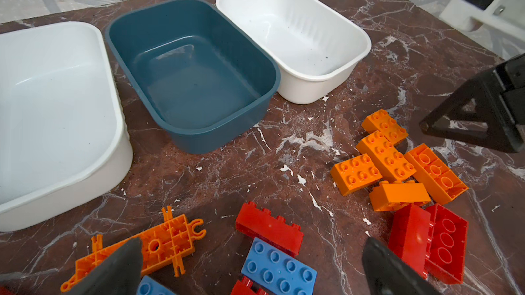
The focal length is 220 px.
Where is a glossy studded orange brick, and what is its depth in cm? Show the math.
Position in the image: (354, 173)
Opposite edges: (335, 182), (373, 164)
Apparent size = √((373 − 335)² + (182 − 164)²) = 42 px
Actual size ≈ 5.2 cm
Depth = focal length × actual size / apparent size = 220 × 5.2 / 42 = 27.2 cm
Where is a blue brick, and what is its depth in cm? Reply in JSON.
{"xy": [271, 268], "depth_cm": 20.3}
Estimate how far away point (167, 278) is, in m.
0.210
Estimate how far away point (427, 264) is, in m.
0.214
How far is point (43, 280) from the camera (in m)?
0.203
